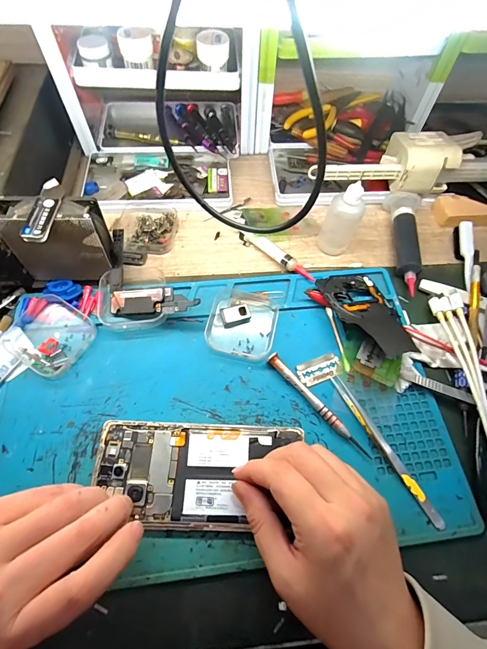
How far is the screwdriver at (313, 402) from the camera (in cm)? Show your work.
Edges: (270, 354), (366, 455)
True span across the view ~ 12.0 cm
Span in pixels = sqrt((366 - 270)**2 + (455 - 354)**2) = 139 px
Focal length ~ 340 px
Distance from the camera = focal length * true span / span in pixels = 340 * 12.0 / 139 = 29.4 cm
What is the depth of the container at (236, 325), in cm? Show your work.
Edges: (208, 317), (275, 334)
True span across the view ~ 6.7 cm
Span in pixels = sqrt((275 - 208)**2 + (334 - 317)**2) = 69 px
Distance from the camera = focal length * true span / span in pixels = 340 * 6.7 / 69 = 33.0 cm
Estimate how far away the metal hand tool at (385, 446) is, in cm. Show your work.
Edges: (333, 377), (443, 529)
True span across the view ~ 15.5 cm
Span in pixels = sqrt((443 - 333)**2 + (529 - 377)**2) = 188 px
Distance from the camera = focal length * true span / span in pixels = 340 * 15.5 / 188 = 28.0 cm
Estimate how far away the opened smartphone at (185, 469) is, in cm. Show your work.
Edges: (102, 429), (304, 437)
True span across the view ~ 15.7 cm
Span in pixels = sqrt((304 - 102)**2 + (437 - 429)**2) = 202 px
Distance from the camera = focal length * true span / span in pixels = 340 * 15.7 / 202 = 26.4 cm
